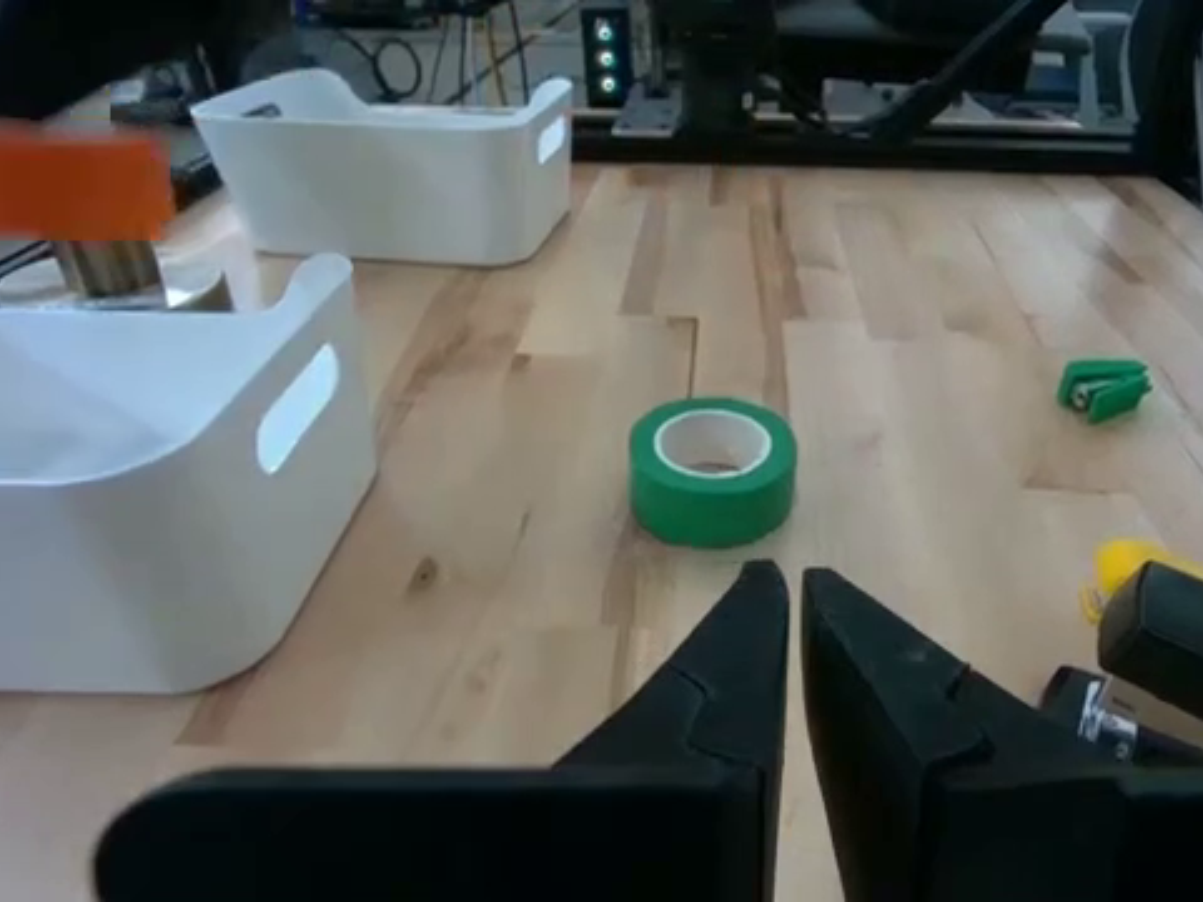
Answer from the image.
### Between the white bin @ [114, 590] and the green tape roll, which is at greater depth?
The green tape roll.

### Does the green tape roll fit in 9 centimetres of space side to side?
Yes.

